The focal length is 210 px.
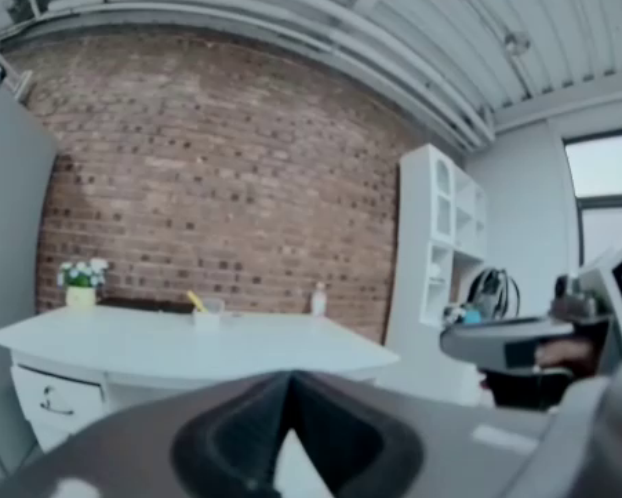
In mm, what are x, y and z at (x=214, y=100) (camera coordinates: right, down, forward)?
(-503, -833, 948)

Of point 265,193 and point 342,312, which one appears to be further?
point 342,312

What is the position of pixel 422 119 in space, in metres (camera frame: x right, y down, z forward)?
(1.126, -1.298, 1.821)

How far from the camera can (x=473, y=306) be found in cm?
124.8

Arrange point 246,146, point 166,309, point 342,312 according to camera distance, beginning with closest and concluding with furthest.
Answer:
point 166,309 < point 246,146 < point 342,312

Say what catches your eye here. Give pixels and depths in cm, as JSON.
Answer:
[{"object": "box", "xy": [207, 313], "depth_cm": 63.0}]

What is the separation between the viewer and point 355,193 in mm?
1334

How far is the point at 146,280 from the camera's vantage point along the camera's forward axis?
0.775 metres

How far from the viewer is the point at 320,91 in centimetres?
126.6

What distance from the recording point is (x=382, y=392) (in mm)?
70

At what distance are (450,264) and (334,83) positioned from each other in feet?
4.947

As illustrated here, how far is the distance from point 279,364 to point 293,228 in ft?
2.494

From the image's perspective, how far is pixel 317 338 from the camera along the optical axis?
0.731 m

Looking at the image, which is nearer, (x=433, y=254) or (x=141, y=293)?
(x=141, y=293)

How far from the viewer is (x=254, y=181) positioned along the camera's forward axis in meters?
1.036

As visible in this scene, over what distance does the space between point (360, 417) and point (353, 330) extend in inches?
53.03

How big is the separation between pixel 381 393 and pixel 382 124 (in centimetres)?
186.6

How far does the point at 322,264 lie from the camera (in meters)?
1.196
